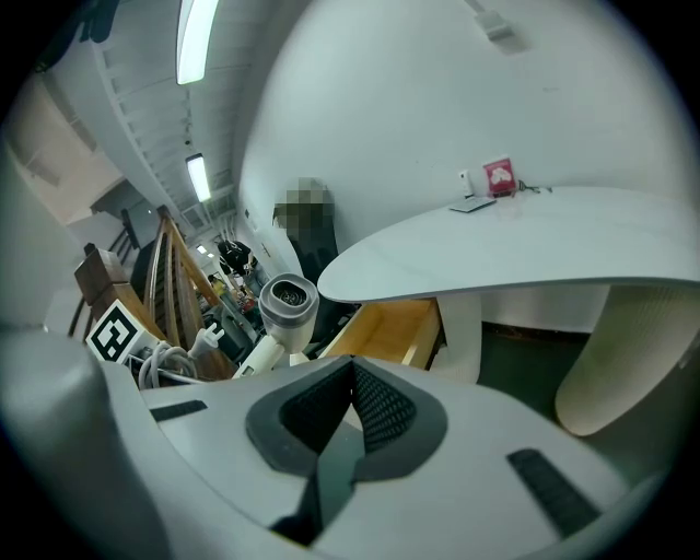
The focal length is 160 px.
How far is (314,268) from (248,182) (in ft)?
6.10

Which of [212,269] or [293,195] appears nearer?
[293,195]

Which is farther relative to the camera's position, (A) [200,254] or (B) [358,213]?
(A) [200,254]

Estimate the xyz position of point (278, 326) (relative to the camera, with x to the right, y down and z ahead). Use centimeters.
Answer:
(-7.8, 5.3, 16.6)

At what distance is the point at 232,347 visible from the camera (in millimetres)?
1498

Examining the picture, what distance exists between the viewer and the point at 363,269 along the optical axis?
40.9 centimetres

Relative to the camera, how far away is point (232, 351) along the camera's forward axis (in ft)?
4.91

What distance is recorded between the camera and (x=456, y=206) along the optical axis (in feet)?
1.61

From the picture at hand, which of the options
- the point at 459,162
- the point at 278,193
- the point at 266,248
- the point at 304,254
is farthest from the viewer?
the point at 266,248

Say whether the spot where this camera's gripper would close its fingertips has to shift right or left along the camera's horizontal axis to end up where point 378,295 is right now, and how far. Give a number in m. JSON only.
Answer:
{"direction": "right", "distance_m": 0.055}

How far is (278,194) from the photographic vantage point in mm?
1526

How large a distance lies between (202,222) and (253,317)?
2.64 metres

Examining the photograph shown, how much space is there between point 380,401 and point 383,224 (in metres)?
0.90

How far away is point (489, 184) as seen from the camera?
418 millimetres

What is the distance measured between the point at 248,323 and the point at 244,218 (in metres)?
2.17

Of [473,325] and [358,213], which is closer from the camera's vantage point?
[473,325]

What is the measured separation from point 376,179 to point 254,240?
337.2 cm

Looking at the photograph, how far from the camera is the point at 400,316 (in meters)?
0.48

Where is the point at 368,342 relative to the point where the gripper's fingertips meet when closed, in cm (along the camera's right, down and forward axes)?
(6.2, 15.2, 38.5)

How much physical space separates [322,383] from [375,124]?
2.959ft

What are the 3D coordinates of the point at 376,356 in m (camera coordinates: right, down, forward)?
(0.074, 0.222, 0.435)

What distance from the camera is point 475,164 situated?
1.407 ft

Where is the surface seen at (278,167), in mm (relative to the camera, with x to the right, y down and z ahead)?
(-651, -989, 1261)

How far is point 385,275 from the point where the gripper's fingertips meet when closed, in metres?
0.24

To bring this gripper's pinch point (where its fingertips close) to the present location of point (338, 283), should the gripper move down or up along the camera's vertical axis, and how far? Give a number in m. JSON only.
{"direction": "up", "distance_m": 0.037}

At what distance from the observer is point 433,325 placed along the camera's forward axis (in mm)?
355

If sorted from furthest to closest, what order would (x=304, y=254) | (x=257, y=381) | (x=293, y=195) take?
(x=304, y=254), (x=293, y=195), (x=257, y=381)
